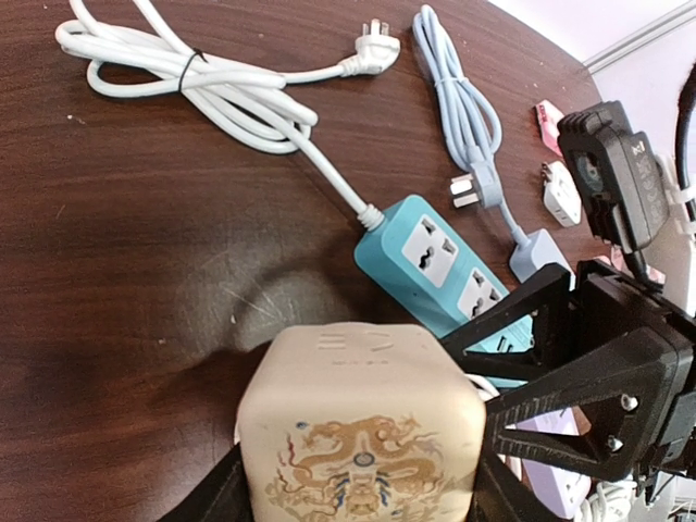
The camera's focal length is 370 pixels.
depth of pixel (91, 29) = 5.5 inches
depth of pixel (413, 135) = 10.7 inches
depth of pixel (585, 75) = 22.6 inches
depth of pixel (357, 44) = 9.7 inches
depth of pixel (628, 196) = 3.9 inches
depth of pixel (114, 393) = 5.7 inches
